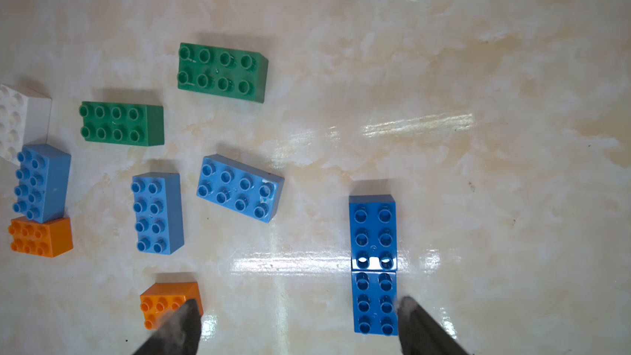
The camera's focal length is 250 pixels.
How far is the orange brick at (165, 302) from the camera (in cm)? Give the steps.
Actual size ≈ 5.3 cm
Edge pixels: (141, 309), (199, 295)
Size in the image = √((199 − 141)² + (309 − 295)²) = 60 px
Depth = focal length × actual size / size in the image = 250 × 5.3 / 60 = 22.1 cm
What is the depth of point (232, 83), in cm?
18.5
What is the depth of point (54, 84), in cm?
24.0
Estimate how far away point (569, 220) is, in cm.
17.0
